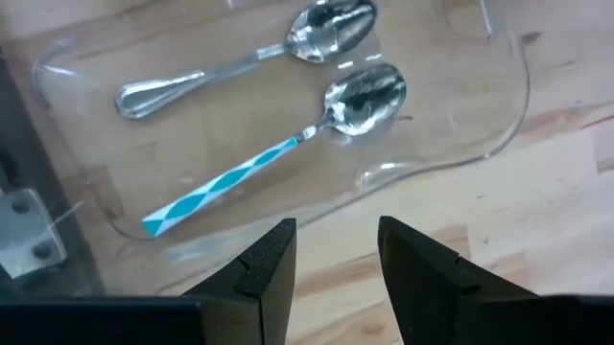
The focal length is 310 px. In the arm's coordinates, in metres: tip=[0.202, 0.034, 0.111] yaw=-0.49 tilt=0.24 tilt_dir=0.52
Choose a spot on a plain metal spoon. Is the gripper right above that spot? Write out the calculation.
Plain metal spoon: at (248, 57)
Spot straight below the gripper: (302, 177)
Gap right in the picture: about -0.036 m
Gap up in the picture: about 0.085 m
Picture right, in the arm's axes = (cos(yaw), sin(yaw)) = (cos(-0.49), sin(-0.49)) = (0.882, -0.471)
Picture up, in the arm's axes = (-sin(yaw), cos(yaw)) = (0.471, 0.882)
Move = gap right * picture right + gap up * picture up = -0.036 * (0.882, -0.471) + 0.085 * (0.471, 0.882) = (0.008, 0.092) m
Goal = tip + move = (0.202, 0.034) + (0.008, 0.092) = (0.210, 0.126) m
Distance to move = sqrt(0.008^2 + 0.092^2) = 0.092 m
Lined up (within 0.02 m)? 0.092 >= 0.02, so no
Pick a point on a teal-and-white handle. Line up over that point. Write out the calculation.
Teal-and-white handle: at (287, 149)
Spot straight below the gripper: (302, 177)
Gap right in the picture: about -0.011 m
Gap up in the picture: about 0.023 m
Picture right, in the arm's axes = (cos(yaw), sin(yaw)) = (cos(-0.49), sin(-0.49)) = (0.882, -0.471)
Picture up, in the arm's axes = (-sin(yaw), cos(yaw)) = (0.471, 0.882)
Move = gap right * picture right + gap up * picture up = -0.011 * (0.882, -0.471) + 0.023 * (0.471, 0.882) = (0.001, 0.025) m
Goal = tip + move = (0.202, 0.034) + (0.001, 0.025) = (0.203, 0.059) m
Distance to move = sqrt(0.001^2 + 0.025^2) = 0.025 m
Lined up before moving (within 0.02 m)? 0.025 >= 0.02, so no
